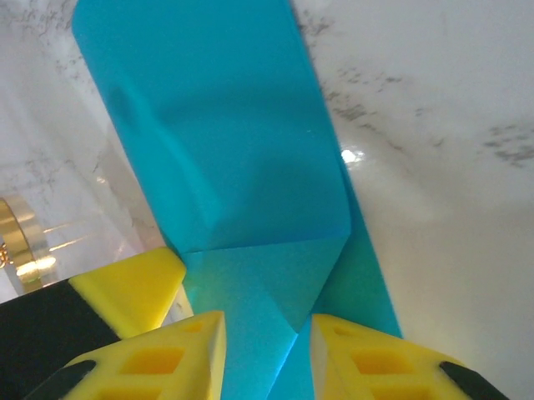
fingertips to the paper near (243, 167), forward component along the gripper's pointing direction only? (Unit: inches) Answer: 1
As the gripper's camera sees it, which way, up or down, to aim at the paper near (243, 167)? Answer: up
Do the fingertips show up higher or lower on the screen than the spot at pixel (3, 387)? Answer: higher
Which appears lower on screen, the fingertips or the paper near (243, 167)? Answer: the fingertips
